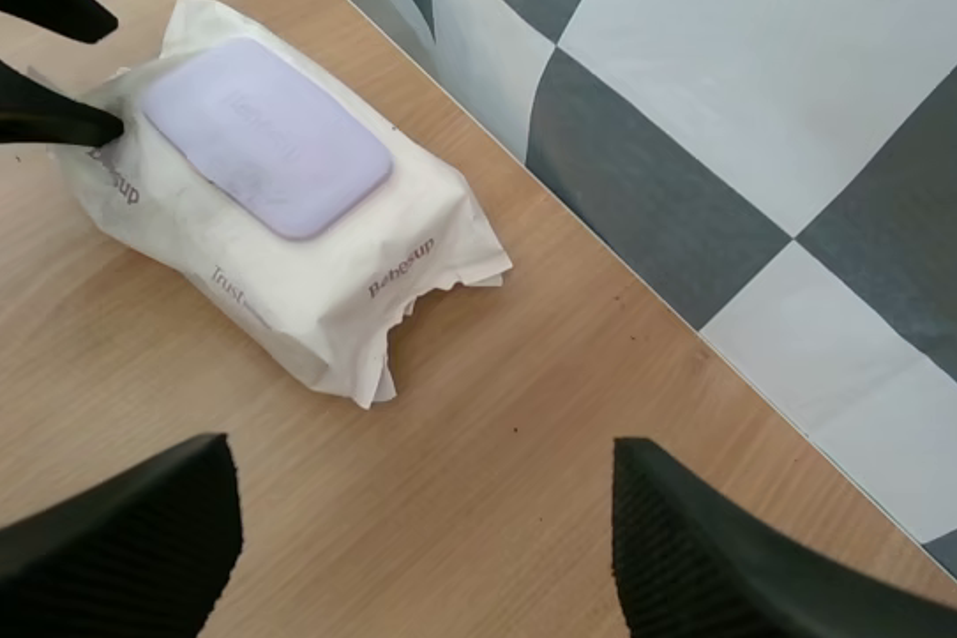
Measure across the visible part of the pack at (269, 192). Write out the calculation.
Real size ≈ 17.5 cm
Edge pixels: (115, 75), (414, 303)
Size in the image = √((414 - 115)² + (303 - 75)²) = 376 px
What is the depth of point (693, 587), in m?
0.080
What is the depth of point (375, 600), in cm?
30.0
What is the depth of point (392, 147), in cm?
32.4
